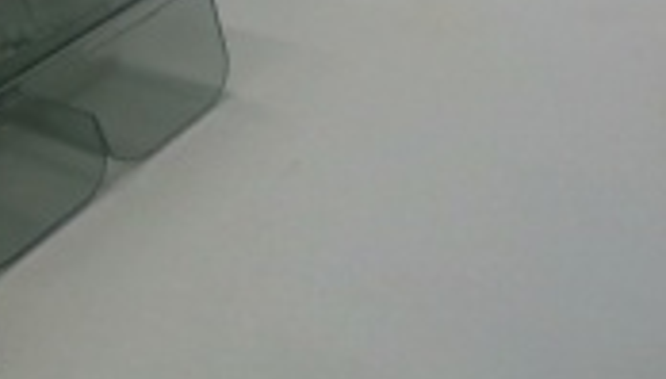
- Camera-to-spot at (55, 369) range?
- Around 211 millimeters
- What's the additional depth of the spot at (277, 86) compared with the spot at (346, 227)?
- Around 70 millimeters
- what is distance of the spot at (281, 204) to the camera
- Around 249 millimeters
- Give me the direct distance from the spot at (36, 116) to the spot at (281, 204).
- Around 75 millimeters
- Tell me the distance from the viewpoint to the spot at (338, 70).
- Around 307 millimeters
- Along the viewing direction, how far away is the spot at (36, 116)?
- Around 239 millimeters
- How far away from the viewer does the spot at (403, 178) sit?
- Around 249 millimeters
